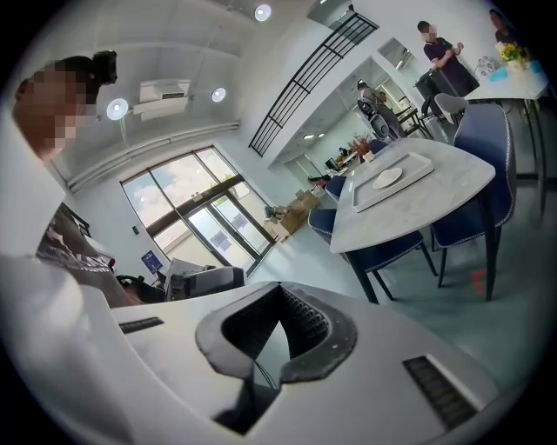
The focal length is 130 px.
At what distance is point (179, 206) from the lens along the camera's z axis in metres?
3.142

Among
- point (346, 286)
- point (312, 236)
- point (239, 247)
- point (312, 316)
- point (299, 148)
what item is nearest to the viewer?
point (312, 316)

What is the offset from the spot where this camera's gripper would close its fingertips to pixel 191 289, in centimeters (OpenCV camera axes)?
(-11.5, 4.5, 4.0)

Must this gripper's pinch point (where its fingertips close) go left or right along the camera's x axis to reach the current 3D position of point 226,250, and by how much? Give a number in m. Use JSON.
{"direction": "left", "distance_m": 1.510}

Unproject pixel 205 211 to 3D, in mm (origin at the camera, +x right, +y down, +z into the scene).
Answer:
(-2181, -196, 3533)

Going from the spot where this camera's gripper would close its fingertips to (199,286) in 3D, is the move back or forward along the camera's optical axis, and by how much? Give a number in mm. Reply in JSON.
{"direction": "forward", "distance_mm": 39}

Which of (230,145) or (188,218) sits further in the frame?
(230,145)

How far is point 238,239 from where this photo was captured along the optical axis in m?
3.761

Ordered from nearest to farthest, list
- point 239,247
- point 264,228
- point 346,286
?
point 346,286, point 239,247, point 264,228

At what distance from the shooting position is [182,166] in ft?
11.630

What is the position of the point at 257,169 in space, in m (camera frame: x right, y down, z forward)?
(-0.916, -1.932, 4.919)

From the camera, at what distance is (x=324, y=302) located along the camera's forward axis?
71mm

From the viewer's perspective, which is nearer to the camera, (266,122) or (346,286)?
(346,286)

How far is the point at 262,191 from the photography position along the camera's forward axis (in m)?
4.663

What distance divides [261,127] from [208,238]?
4.403 m

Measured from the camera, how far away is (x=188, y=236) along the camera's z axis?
3089mm

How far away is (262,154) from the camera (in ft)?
17.213

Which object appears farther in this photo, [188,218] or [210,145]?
[210,145]

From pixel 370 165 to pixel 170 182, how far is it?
4686 millimetres

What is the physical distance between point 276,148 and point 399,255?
524.2 centimetres

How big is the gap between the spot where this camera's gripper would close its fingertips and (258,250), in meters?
4.097

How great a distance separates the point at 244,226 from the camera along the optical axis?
404.5 centimetres

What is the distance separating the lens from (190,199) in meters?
3.384

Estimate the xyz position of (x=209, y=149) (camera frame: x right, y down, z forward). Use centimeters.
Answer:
(-272.1, -261.7, 433.2)

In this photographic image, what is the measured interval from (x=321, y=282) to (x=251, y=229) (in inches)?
116.05

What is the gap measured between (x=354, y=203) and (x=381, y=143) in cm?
114.7

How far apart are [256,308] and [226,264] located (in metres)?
3.789
